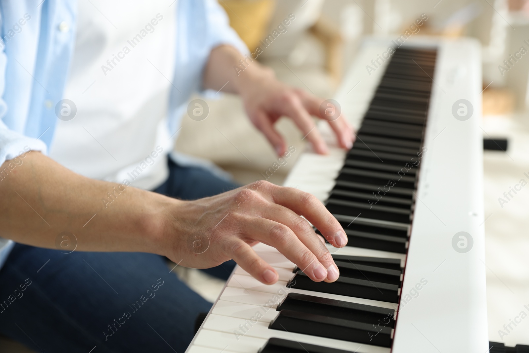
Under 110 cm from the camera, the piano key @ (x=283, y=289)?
Yes.
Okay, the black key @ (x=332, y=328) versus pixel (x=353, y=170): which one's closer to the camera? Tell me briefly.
The black key @ (x=332, y=328) is in front.
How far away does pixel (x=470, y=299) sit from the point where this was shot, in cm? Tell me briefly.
Around 52 cm.
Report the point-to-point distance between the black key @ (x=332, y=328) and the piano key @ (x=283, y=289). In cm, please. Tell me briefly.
roughly 6 cm
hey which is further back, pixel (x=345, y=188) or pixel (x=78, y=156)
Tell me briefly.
It would be pixel (x=78, y=156).
